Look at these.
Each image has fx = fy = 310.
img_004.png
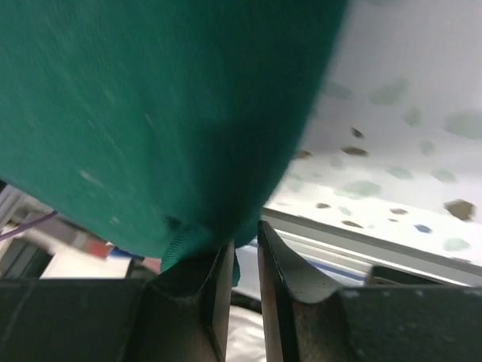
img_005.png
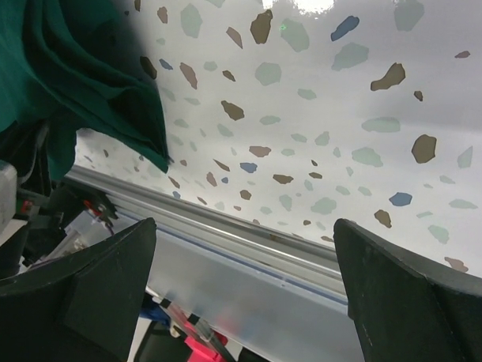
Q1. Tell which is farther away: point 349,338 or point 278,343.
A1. Point 278,343

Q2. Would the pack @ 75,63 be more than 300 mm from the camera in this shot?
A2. No

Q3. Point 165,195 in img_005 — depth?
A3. Approx. 407 mm

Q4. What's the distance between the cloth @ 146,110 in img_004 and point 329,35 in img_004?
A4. Approx. 66 mm

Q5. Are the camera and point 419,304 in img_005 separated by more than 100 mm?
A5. No

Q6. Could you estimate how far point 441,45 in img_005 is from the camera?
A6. Approx. 135 mm

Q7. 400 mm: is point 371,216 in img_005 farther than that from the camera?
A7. No

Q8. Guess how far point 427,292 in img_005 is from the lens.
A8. Approx. 71 mm

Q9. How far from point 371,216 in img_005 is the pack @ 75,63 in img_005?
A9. Approx. 244 mm

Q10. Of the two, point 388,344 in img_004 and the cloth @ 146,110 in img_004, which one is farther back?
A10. The cloth @ 146,110 in img_004

